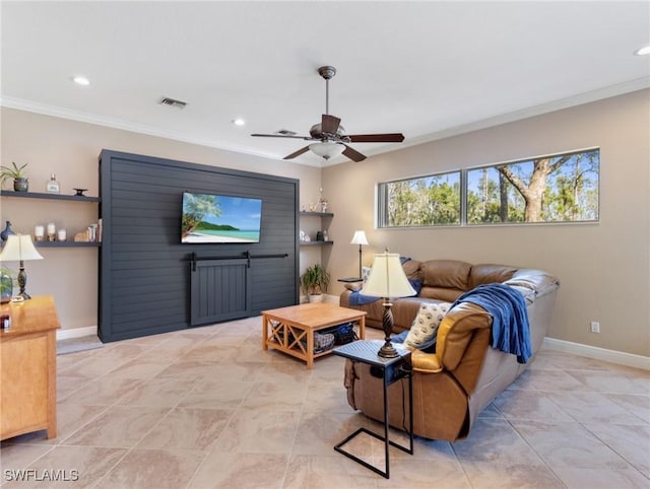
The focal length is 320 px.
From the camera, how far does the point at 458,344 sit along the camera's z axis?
1.91 meters

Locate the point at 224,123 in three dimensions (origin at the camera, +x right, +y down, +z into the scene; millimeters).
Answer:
(-1412, -1713, 4562)

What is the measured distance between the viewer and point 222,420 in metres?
2.41

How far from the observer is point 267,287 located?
566 centimetres

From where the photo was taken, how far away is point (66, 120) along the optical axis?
414 centimetres

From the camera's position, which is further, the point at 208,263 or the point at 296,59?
the point at 208,263

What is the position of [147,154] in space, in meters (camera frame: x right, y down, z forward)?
(-2.61, -1.32, 4.75)

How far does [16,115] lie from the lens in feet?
12.6

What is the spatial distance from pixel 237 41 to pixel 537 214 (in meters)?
4.00

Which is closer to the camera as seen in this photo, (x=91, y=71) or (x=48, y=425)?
(x=48, y=425)

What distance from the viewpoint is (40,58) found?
291cm

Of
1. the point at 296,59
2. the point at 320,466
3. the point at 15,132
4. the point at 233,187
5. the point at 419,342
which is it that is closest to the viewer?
the point at 320,466

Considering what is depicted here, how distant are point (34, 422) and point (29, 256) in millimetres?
1527

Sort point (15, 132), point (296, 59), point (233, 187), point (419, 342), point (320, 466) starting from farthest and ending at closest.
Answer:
point (233, 187) > point (15, 132) > point (296, 59) > point (419, 342) > point (320, 466)

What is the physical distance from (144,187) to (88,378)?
248 cm

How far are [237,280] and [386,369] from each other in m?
3.88

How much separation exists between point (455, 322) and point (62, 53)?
3847mm

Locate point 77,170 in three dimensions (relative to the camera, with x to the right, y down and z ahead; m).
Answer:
(-3.23, -0.96, 4.23)

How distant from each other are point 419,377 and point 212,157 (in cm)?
482

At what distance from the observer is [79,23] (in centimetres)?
244

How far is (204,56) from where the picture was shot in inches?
113

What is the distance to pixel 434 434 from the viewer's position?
6.68ft

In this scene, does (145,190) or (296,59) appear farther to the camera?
(145,190)
